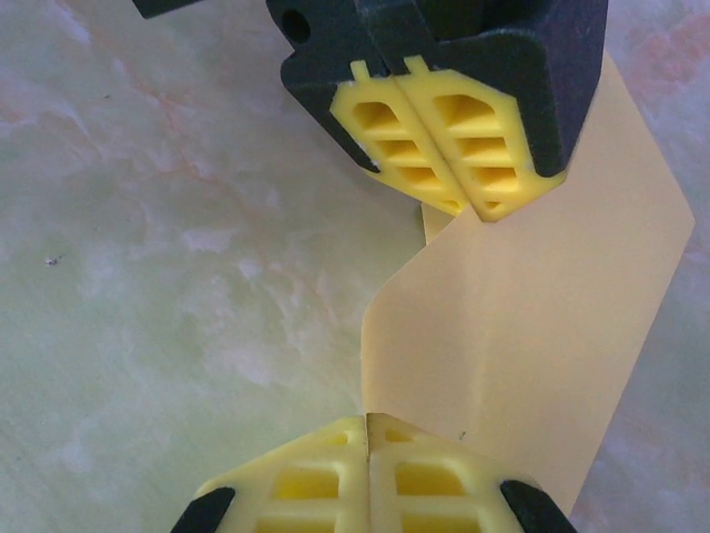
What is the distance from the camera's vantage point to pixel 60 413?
0.10 meters

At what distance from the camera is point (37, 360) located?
0.10 meters

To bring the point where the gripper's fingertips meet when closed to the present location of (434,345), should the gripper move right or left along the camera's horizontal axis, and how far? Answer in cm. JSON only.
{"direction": "right", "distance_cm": 2.1}

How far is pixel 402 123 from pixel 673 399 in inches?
6.17

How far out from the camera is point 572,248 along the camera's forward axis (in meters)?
0.16

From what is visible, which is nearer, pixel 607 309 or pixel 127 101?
pixel 127 101

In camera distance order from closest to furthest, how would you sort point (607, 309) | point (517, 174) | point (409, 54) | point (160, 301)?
point (409, 54) < point (517, 174) < point (160, 301) < point (607, 309)

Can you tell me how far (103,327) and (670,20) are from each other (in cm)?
35.2

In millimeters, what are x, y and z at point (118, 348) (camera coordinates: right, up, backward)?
(-61, -20, -109)

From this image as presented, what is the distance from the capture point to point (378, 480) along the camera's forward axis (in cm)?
6.5

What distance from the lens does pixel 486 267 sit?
0.14 meters

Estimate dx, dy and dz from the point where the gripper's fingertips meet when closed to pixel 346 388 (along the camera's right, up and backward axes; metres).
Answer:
(-0.005, 0.002, -0.031)

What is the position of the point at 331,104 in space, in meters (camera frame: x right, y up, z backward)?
(-0.006, 0.034, -0.091)

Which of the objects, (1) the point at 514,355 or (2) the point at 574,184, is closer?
(1) the point at 514,355

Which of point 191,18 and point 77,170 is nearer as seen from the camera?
point 77,170

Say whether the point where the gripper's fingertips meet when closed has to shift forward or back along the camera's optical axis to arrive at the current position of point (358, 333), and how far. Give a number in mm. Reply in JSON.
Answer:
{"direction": "forward", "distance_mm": 38}

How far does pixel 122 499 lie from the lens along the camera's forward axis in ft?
0.32

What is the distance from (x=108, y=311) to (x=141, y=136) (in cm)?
5.5

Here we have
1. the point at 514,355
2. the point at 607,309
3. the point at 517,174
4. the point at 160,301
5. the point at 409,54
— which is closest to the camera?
the point at 409,54

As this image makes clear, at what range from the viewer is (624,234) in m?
0.18

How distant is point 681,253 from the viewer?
194 millimetres

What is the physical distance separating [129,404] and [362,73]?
0.09 m

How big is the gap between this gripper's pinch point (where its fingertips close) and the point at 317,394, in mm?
31

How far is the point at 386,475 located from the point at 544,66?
66mm

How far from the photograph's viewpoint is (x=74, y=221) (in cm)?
11.5

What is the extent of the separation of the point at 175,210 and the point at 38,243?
0.04 metres

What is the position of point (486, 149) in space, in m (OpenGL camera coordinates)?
(0.027, 0.025, -0.091)
